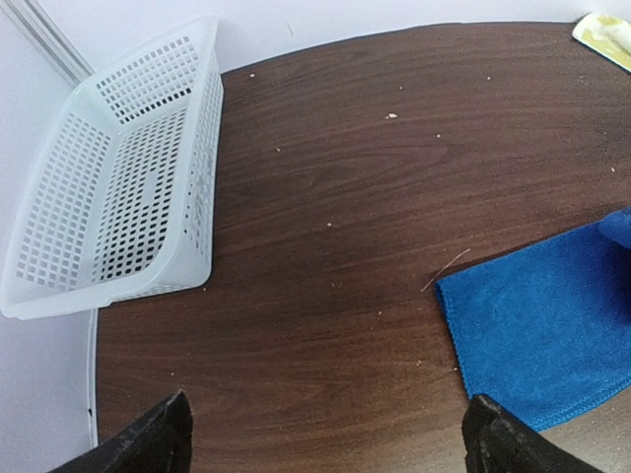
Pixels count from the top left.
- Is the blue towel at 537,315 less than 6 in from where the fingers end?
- nope
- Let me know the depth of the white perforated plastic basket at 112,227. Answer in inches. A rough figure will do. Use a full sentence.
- The white perforated plastic basket has a depth from the camera of 14 in.
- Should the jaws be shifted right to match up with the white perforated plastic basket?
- nope
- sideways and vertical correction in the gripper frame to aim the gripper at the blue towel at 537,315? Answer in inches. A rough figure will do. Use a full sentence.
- To center the blue towel at 537,315 on the tool axis, the gripper moves 7 in right and 2 in down.
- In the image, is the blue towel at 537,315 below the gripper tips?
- Nope.
